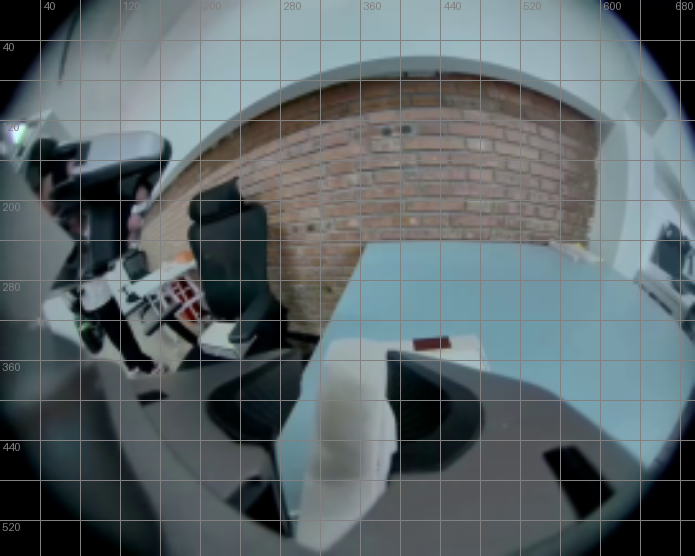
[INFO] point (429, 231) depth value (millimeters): 626
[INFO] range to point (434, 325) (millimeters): 290
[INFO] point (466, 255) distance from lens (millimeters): 497
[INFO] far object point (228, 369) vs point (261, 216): point (261, 216)
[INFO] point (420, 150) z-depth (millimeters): 494
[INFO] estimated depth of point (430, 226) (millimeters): 615
